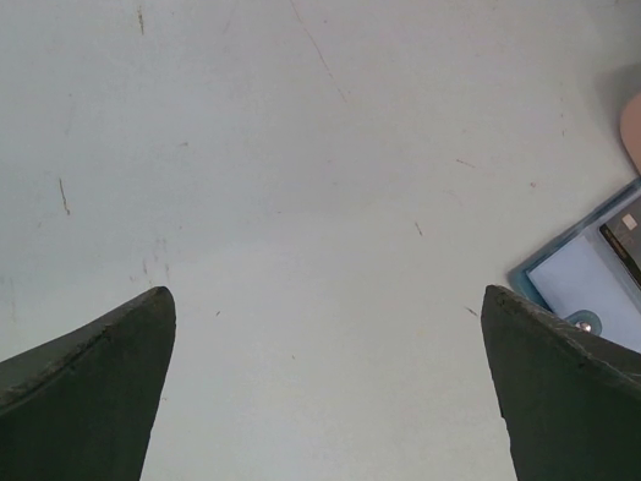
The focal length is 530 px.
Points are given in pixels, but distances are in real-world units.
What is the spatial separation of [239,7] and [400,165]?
0.558ft

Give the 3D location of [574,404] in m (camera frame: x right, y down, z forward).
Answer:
(0.045, 0.029, 0.092)

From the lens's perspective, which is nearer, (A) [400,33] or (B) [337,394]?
(B) [337,394]

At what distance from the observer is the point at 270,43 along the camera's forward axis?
39.2 centimetres

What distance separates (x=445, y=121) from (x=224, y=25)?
0.598 feet

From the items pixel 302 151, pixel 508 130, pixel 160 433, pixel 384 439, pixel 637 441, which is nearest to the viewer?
pixel 637 441

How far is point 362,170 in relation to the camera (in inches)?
15.04

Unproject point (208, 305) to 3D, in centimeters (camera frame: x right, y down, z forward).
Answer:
(-7.2, 4.2, 34.1)

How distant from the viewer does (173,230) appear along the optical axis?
0.35 metres

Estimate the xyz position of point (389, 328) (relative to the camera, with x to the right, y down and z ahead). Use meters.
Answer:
(0.047, 0.060, 0.359)

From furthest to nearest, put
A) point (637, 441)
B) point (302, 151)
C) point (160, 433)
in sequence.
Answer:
1. point (302, 151)
2. point (160, 433)
3. point (637, 441)

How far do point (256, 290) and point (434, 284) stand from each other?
126mm

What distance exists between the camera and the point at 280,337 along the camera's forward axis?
345 mm

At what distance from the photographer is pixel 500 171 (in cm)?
40.3

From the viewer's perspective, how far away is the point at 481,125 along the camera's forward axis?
1.343 feet

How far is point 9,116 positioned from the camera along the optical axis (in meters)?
0.34

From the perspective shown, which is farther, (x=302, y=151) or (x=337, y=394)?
(x=302, y=151)

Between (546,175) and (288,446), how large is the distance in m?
0.28

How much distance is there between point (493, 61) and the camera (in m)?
0.43

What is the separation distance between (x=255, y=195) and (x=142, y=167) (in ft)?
0.25

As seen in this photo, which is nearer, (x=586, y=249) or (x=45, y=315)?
(x=45, y=315)

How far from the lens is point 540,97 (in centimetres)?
42.6

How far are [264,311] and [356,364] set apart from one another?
2.76 inches
